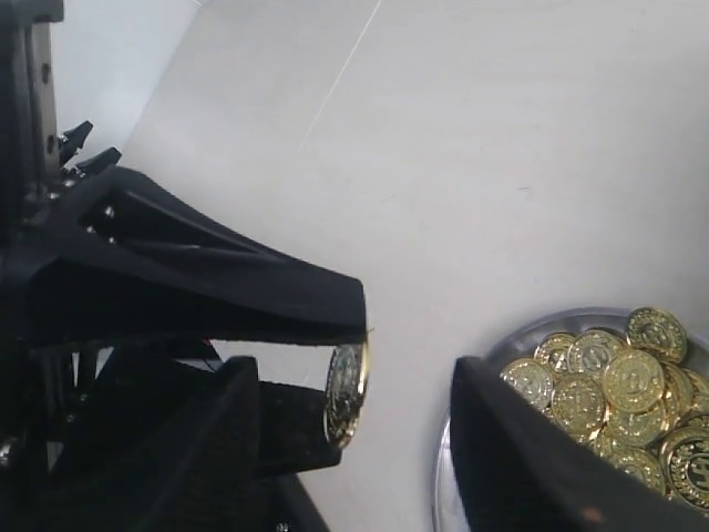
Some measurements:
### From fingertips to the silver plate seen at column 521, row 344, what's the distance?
11.1 in.

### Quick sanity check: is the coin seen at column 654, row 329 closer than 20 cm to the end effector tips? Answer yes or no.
No.

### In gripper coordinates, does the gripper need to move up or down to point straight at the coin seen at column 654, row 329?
Down.

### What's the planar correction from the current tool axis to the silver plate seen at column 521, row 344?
Right 4.6 in, then down 4.8 in.

